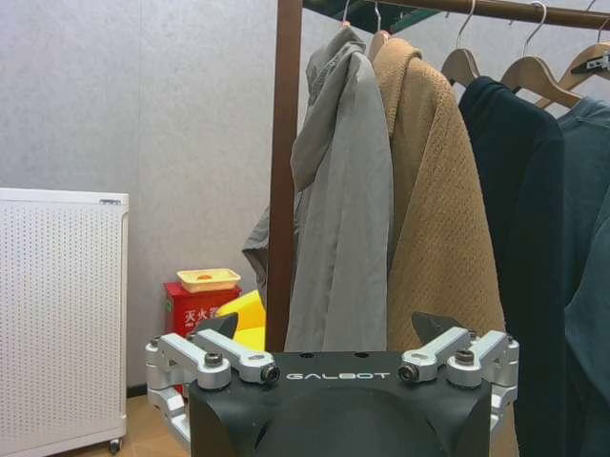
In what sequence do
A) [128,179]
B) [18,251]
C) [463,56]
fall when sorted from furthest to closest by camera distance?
[128,179], [18,251], [463,56]

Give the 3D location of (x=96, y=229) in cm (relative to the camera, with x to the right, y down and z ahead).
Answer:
(-58.1, -1.2, 103.4)

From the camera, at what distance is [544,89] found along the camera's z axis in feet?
1.846

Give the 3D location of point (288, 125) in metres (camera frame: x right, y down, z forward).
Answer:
(-0.023, -0.134, 0.460)

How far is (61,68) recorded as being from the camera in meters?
1.206

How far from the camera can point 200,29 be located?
1.389 m

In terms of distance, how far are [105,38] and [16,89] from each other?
0.321 m

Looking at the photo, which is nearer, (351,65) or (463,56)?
(351,65)

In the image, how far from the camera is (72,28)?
1210 millimetres

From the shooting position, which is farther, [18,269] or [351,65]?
[18,269]

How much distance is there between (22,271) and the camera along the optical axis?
958mm

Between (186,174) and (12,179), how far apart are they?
1.778ft

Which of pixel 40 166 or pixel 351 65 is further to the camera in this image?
pixel 40 166

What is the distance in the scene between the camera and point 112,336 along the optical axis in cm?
109.2

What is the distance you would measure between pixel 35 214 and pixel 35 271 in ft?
0.492

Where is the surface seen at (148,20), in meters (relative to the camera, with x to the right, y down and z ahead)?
(-0.556, -0.751, 1.305)

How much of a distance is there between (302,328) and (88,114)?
48.06 inches

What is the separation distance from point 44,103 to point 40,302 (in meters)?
0.655

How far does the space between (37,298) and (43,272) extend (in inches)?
2.77

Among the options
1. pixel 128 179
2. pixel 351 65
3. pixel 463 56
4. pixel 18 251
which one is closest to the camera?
pixel 351 65

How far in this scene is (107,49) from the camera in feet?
4.124

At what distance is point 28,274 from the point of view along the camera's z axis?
96.5 centimetres

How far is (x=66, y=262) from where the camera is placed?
1.005 metres
